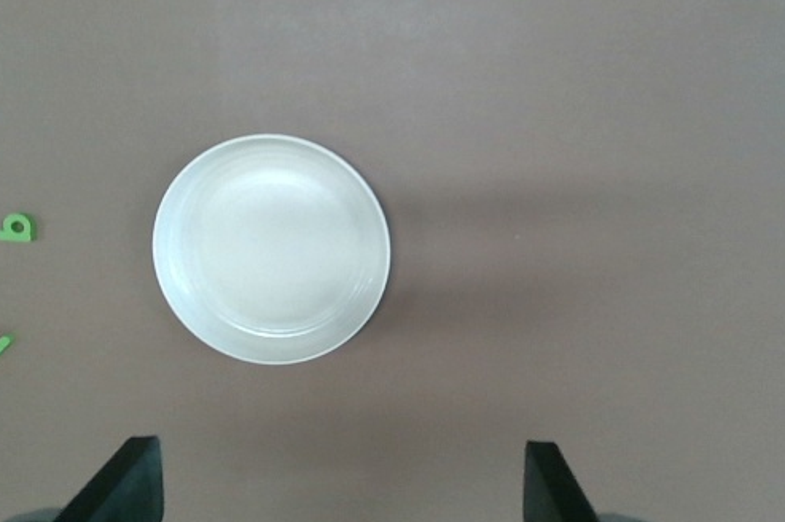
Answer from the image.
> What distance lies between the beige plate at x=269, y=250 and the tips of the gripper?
15.2 inches
